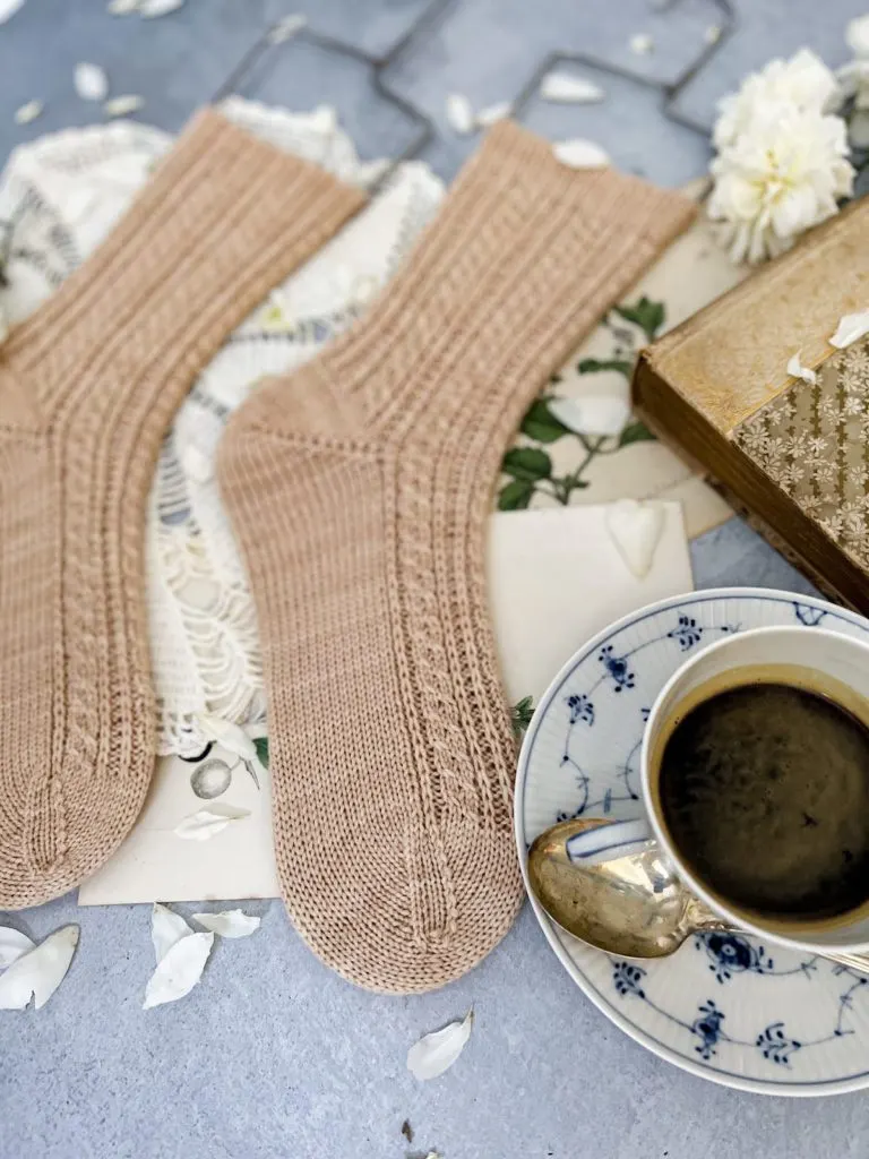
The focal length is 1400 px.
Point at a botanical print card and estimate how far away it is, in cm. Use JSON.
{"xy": [533, 646], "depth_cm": 44.5}
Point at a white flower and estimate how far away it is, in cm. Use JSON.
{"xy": [779, 179], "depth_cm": 46.6}
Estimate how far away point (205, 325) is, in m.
0.493
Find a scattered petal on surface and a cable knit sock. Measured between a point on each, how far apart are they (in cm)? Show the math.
Scattered petal on surface: at (592, 414), depth ≈ 47.8 cm
Cable knit sock: at (414, 561), depth ≈ 45.0 cm
Gap in the image plane ≈ 7.9 cm
Depth gap = 47.8 − 45.0 = 2.8 cm
Total distance = √(gap in the image plane² + depth gap²) = √(7.9² + 2.8²) = 8.4 cm
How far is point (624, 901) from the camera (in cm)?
37.3
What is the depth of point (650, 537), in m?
0.454
